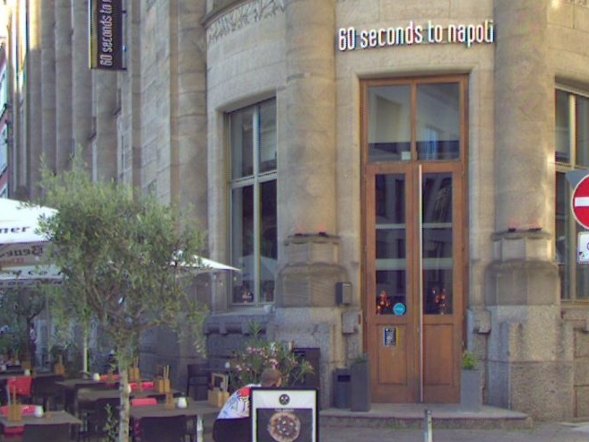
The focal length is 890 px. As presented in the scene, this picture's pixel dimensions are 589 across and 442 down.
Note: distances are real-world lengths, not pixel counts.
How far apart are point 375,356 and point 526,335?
7.75 feet

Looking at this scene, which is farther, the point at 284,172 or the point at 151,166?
the point at 151,166

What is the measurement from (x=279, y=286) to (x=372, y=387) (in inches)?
90.6

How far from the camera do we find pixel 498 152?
1443 centimetres

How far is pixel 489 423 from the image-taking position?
498 inches

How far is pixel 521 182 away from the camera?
14.1 m

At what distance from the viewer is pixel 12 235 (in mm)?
8254

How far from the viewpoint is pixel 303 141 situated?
14.5m

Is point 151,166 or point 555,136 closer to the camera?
point 555,136

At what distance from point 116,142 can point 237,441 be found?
16.6m

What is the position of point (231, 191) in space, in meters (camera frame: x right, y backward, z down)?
(-1.18, -16.73, -0.51)

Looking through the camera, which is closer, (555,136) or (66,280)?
(66,280)

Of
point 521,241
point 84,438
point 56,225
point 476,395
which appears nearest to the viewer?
point 56,225

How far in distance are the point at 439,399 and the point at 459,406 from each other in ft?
2.98

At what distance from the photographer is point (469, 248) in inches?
568

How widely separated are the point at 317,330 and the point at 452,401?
2.36m

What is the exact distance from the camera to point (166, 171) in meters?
17.4

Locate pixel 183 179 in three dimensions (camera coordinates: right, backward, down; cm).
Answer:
(-213, -1700, -75)

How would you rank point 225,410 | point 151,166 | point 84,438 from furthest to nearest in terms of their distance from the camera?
point 151,166, point 84,438, point 225,410

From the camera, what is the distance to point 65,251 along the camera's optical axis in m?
6.96

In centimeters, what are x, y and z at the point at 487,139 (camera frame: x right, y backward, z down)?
(301, -1446, -120)

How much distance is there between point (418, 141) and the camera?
15477mm

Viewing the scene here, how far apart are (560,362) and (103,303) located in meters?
8.60
